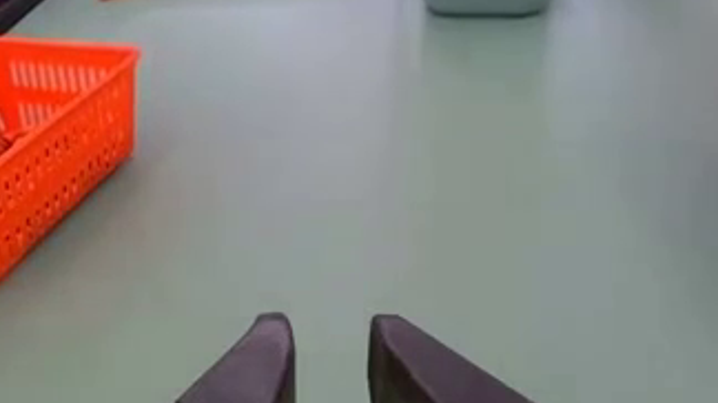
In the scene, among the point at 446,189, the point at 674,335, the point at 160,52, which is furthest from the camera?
the point at 160,52

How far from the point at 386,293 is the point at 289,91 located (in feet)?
0.679

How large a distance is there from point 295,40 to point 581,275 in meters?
0.309

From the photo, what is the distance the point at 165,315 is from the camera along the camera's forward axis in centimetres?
30.6

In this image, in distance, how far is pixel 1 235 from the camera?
317 mm

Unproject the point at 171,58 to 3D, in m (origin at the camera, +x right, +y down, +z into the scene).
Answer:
(-0.142, -0.108, 0.532)

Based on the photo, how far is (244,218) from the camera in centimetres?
36.2

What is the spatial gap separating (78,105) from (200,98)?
137 millimetres

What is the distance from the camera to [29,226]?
335mm

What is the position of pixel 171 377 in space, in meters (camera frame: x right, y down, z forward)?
(-0.074, 0.070, 0.275)

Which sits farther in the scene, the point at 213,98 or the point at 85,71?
the point at 213,98

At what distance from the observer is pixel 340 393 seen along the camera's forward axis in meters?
0.268

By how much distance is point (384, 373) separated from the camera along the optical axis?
0.092 meters

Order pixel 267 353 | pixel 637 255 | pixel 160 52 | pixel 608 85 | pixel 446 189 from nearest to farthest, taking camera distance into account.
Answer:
pixel 267 353, pixel 637 255, pixel 446 189, pixel 608 85, pixel 160 52

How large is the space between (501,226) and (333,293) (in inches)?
3.54

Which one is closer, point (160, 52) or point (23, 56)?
point (23, 56)

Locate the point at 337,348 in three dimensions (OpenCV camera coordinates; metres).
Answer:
(-0.009, 0.059, 0.287)

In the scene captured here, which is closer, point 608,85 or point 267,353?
point 267,353

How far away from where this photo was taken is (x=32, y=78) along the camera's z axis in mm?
412

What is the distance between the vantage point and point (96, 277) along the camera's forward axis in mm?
327

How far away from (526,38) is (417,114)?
0.130 meters

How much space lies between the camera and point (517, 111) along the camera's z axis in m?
0.441

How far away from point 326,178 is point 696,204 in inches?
7.04
